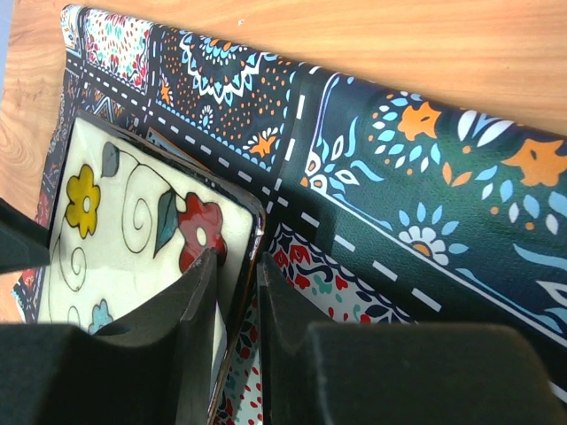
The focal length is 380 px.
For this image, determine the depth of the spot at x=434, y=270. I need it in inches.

approx. 4.3 inches

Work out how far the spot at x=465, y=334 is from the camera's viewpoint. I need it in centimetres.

approx. 3.5 centimetres

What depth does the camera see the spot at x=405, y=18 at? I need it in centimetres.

approx. 12.2 centimetres

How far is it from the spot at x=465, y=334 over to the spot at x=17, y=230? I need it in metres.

approx. 0.299 metres

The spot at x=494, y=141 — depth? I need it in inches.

approx. 3.8 inches

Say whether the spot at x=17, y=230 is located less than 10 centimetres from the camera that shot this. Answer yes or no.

no

